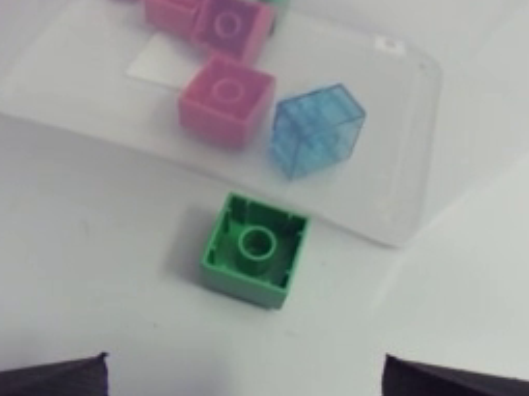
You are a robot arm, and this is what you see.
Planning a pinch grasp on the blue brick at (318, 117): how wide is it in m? 0.040 m
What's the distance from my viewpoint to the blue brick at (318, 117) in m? 0.183 m
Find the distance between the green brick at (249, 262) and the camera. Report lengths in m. 0.165 m
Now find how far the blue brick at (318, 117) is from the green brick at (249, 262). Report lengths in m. 0.066 m
